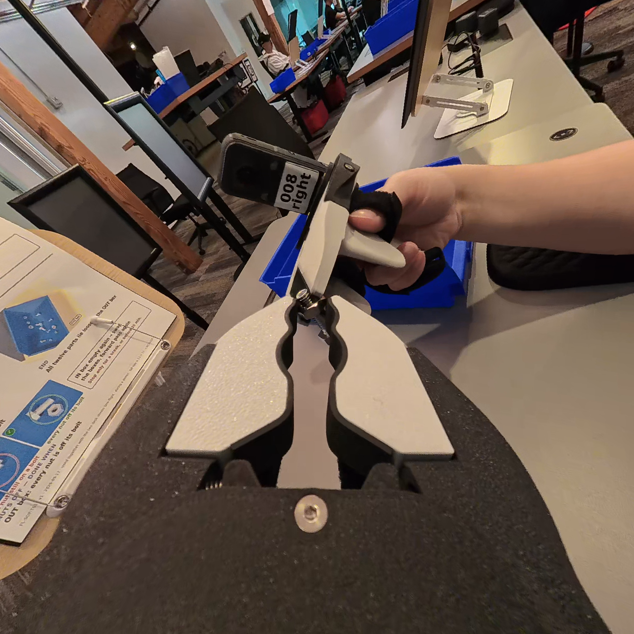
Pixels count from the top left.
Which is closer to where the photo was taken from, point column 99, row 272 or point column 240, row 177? Point column 240, row 177
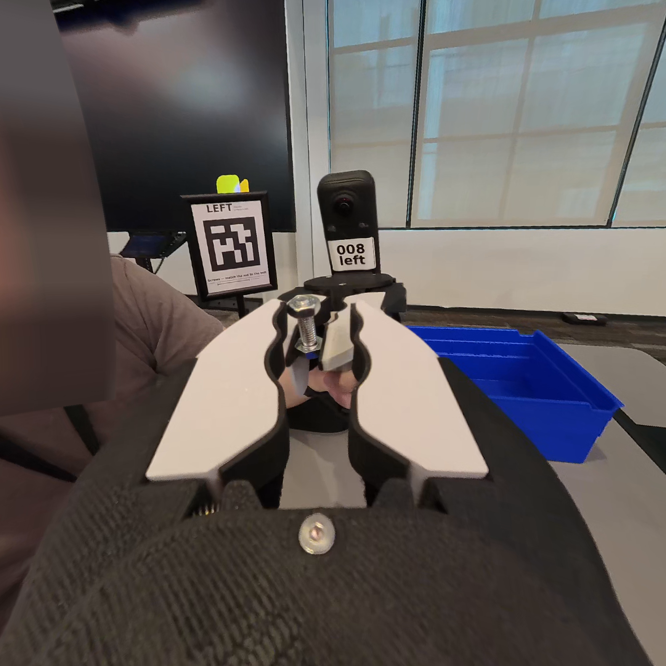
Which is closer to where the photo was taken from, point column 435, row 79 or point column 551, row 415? Point column 551, row 415
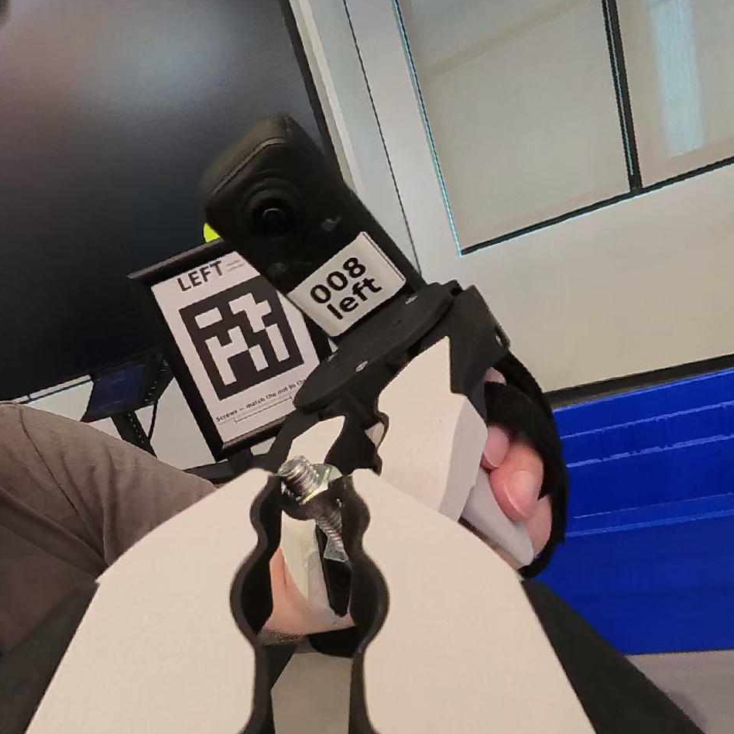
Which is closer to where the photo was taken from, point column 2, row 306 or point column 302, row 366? Point column 302, row 366
